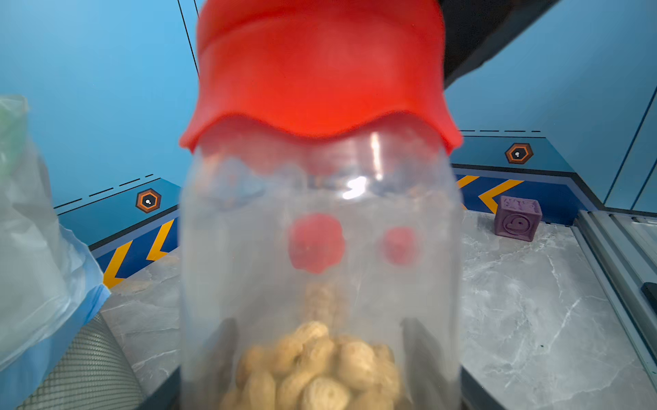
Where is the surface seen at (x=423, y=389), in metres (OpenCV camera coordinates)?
(0.036, 0.062, 0.081)

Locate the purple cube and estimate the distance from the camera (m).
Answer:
(517, 218), 0.412 m

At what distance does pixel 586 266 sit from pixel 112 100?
829 millimetres

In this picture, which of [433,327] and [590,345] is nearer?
[433,327]

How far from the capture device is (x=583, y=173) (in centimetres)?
45.6

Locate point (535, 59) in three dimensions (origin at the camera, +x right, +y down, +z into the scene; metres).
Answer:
(0.402, -0.248, 0.430)

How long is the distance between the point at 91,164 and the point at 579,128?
0.885 metres

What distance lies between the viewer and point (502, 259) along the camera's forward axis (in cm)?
38.7

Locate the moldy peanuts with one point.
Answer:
(320,368)

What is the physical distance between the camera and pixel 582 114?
16.72 inches

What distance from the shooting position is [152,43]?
443mm

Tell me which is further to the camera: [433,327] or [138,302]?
[138,302]

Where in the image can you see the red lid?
[320,64]

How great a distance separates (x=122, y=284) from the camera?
1.389 feet

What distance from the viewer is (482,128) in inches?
20.34

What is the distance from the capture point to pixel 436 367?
7.2 cm

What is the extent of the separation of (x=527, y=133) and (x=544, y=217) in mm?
188

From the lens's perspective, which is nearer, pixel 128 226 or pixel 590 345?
pixel 590 345

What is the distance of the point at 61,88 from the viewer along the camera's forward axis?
1.158ft

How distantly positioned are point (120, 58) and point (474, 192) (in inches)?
31.02

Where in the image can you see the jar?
(320, 231)
